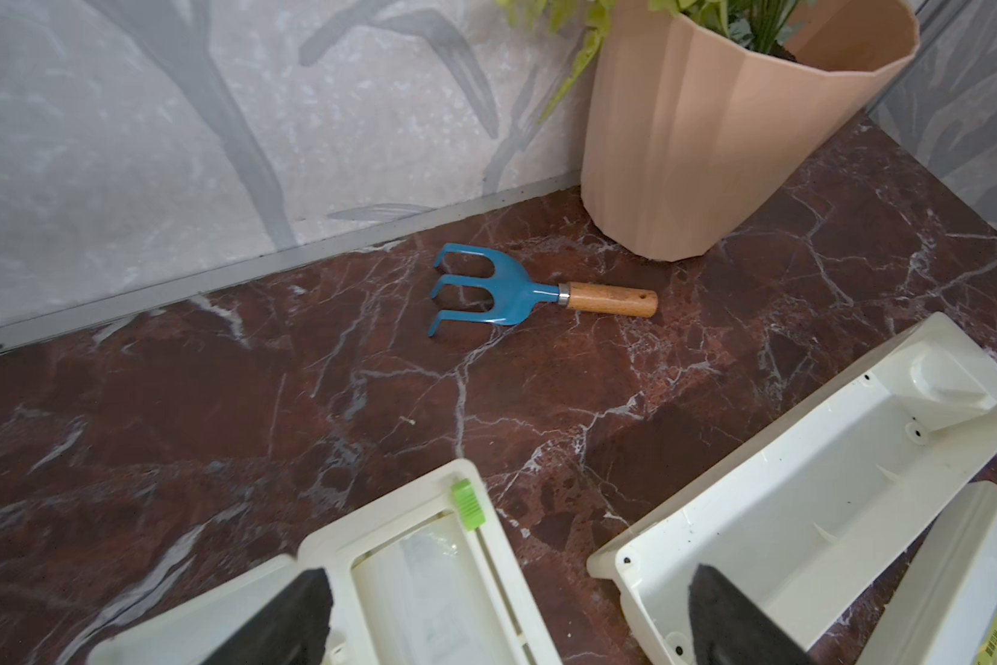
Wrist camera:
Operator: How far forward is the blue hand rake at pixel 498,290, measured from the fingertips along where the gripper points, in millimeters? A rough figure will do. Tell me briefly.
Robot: 262mm from the fingertips.
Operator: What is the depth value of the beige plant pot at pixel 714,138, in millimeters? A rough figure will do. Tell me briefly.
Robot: About 267mm.
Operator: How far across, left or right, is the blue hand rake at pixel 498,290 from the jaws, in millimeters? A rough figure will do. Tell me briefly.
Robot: It's 7mm to the left.
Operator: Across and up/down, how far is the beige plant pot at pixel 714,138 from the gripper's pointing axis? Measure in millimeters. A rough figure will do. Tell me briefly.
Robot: Go 137mm to the right and 89mm up.
